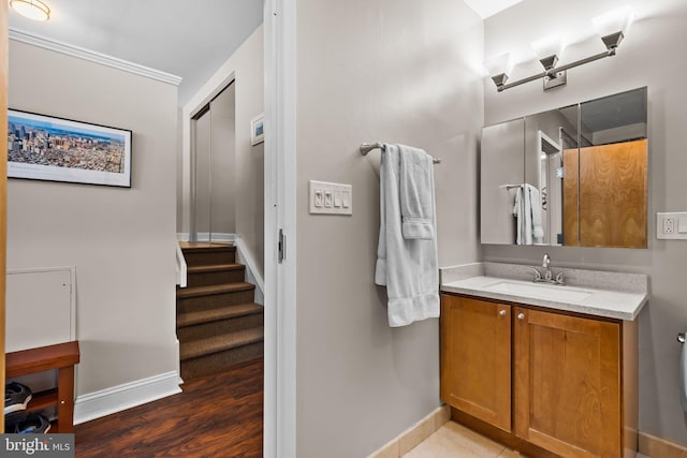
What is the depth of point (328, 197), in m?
1.257
